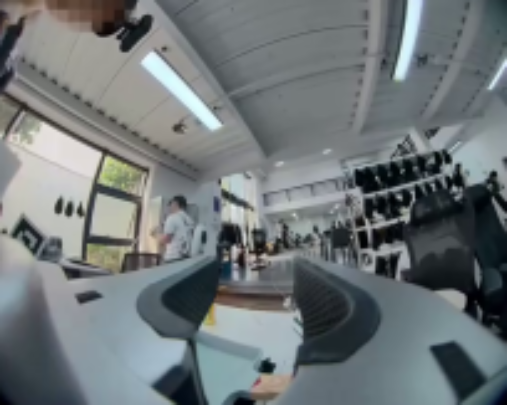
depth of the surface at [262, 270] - 3.6 metres
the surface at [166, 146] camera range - 2.4 metres
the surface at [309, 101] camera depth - 1.7 metres
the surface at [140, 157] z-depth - 2.2 metres
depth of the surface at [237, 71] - 1.2 metres
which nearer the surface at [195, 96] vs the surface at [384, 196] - The surface at [195, 96]
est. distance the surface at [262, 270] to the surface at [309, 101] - 3.8 metres
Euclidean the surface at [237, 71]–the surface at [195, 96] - 0.6 metres
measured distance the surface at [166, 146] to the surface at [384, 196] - 3.7 metres
